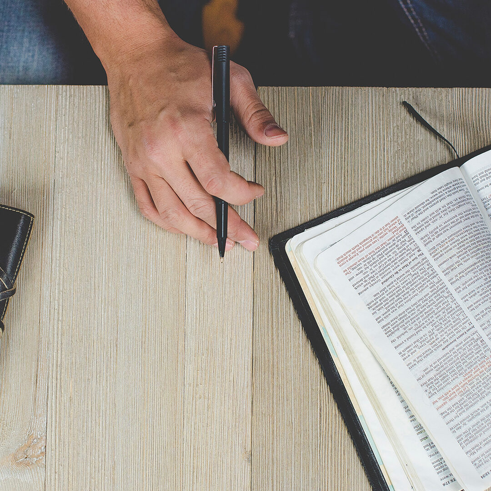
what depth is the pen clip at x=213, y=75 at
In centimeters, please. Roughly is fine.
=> About 39 cm from the camera.
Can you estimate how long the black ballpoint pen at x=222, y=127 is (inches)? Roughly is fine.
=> Somewhere around 5 in.
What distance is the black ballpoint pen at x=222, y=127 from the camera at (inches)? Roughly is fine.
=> 15 in or so.
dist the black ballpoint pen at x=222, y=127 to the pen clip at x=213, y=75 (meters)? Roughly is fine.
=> Close to 0.04 m.
